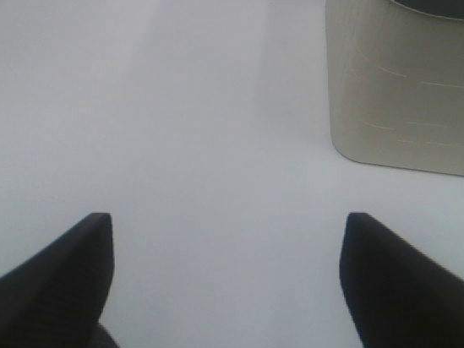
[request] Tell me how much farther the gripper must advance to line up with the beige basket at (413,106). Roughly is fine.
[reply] 24 cm
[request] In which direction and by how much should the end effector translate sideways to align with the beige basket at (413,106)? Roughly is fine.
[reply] right by 16 cm
